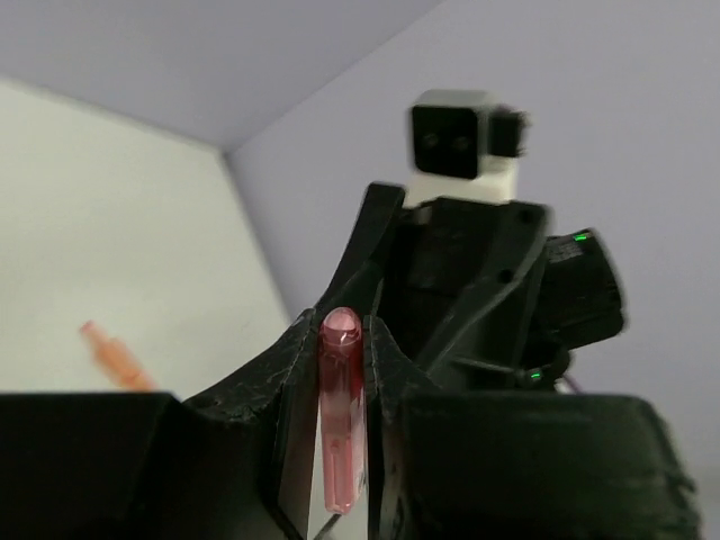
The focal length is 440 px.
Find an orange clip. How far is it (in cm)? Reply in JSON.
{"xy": [118, 362], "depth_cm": 48.5}
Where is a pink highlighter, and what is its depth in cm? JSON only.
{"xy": [341, 329], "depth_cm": 12.3}
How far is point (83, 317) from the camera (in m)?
0.48
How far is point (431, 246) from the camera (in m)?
0.22
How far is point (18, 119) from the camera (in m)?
0.52
